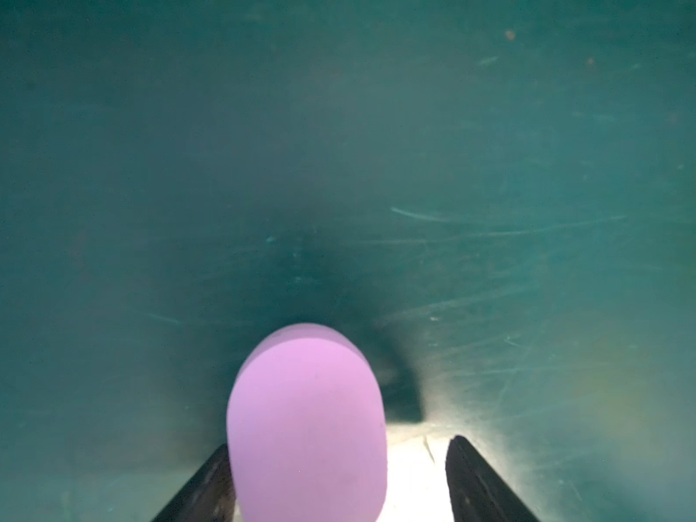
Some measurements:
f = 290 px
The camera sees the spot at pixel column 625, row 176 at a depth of 112 mm.
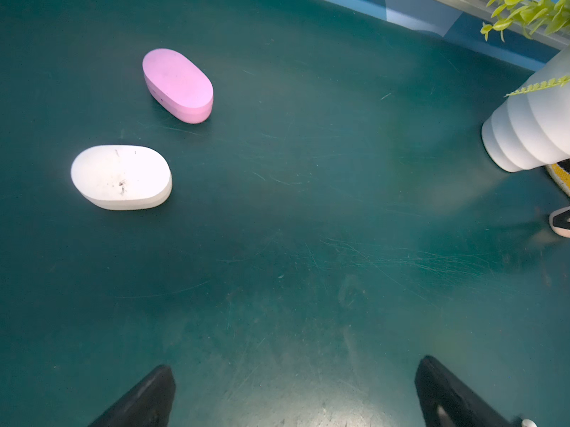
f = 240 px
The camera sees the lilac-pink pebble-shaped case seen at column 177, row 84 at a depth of 212 mm.
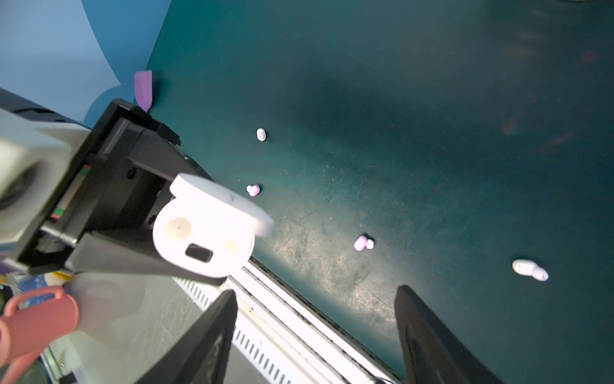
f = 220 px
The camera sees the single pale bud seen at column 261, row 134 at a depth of 398 mm.
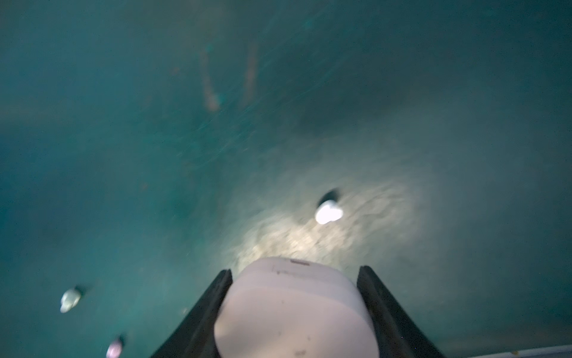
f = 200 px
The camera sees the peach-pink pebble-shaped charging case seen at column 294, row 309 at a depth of 70 mm.
